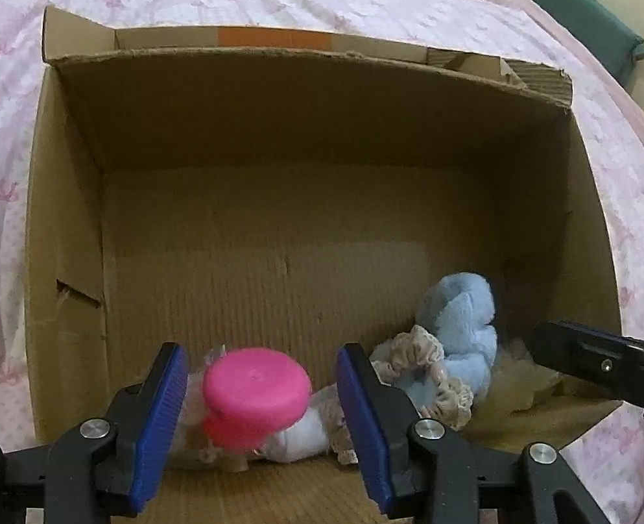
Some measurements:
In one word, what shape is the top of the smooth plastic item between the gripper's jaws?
Round
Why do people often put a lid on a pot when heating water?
A lid keeps the heat in, so the water boils sooner.
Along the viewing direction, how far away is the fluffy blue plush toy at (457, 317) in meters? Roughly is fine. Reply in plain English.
The scene depth at the fluffy blue plush toy at (457, 317) is 0.19 meters.
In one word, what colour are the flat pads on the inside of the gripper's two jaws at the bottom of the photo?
Blue
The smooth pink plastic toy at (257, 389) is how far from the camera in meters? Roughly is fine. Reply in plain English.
The smooth pink plastic toy at (257, 389) is at a depth of 0.15 meters.
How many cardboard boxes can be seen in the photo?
There is one cardboard box.
